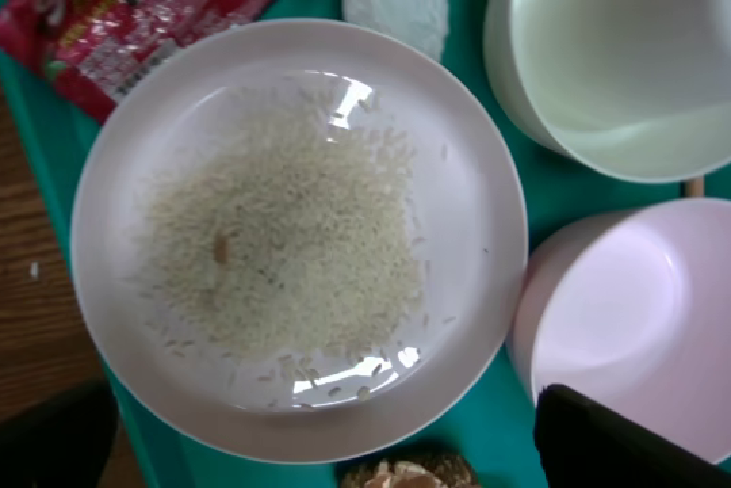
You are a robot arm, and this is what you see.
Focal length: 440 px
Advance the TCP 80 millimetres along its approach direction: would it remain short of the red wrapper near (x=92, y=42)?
yep
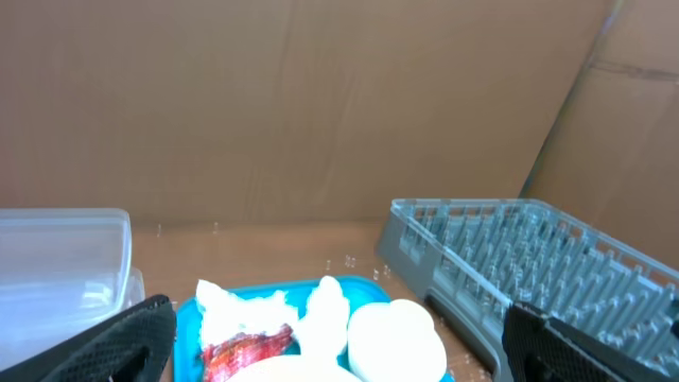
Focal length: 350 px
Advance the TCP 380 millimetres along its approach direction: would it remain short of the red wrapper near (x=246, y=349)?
nope
